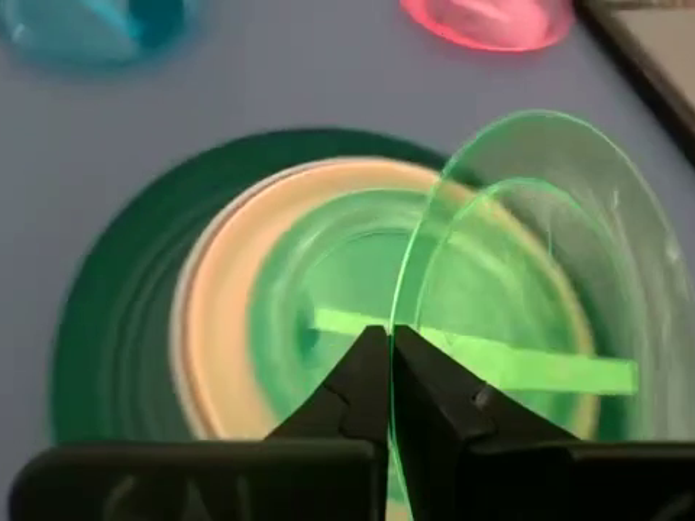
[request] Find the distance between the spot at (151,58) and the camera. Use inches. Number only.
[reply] 13.5
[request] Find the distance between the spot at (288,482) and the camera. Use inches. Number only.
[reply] 1.4
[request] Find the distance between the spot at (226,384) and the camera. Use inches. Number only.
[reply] 7.2
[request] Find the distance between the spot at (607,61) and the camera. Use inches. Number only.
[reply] 16.4
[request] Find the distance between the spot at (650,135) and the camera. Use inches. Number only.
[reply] 14.8
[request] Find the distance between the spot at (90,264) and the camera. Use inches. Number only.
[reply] 7.8
